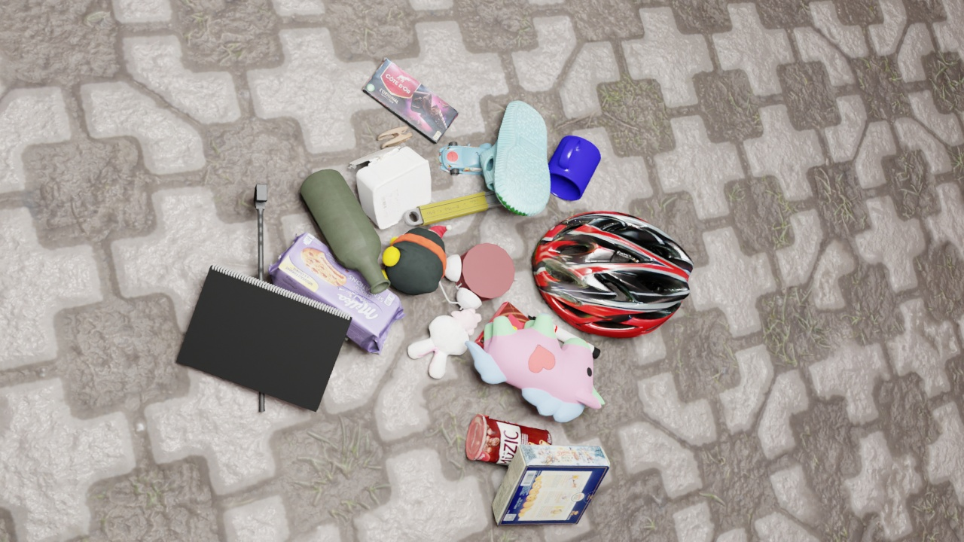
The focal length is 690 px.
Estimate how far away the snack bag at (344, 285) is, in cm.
103.1
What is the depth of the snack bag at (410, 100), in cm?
116.6
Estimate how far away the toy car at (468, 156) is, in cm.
118.1
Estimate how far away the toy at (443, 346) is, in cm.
110.2
